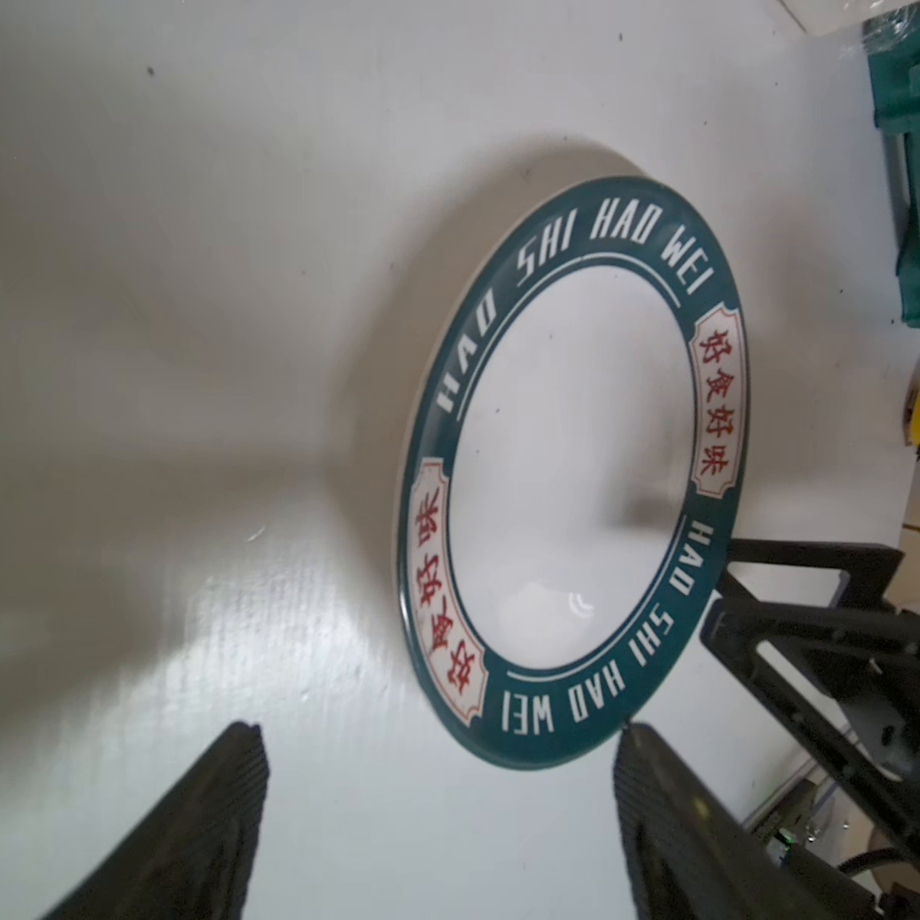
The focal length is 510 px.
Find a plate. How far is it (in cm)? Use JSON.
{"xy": [575, 458], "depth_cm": 17.9}
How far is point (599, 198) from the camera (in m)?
0.15
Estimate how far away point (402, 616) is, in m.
0.14
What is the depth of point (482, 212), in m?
0.14
